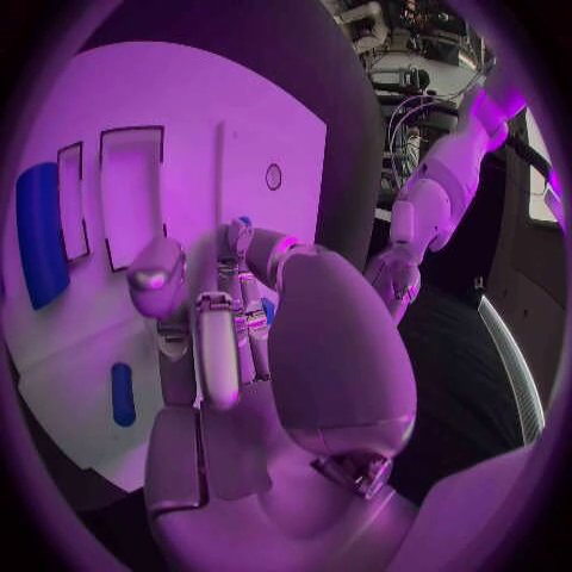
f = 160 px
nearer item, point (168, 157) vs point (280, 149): Point (168, 157).
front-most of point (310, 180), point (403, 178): Point (310, 180).
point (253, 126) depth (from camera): 0.117m.
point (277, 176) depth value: 0.151m.
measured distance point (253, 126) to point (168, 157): 0.078m.
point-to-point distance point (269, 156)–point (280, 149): 0.018m.
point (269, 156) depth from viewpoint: 0.139m.
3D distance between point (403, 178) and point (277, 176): 1.498m.
